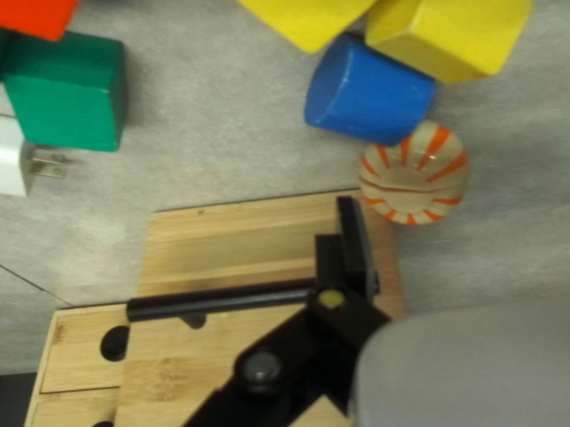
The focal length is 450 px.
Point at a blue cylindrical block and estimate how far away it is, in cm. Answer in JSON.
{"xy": [370, 91], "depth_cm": 17.7}
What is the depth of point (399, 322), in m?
0.08
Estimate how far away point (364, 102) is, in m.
0.18
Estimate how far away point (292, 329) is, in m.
0.10
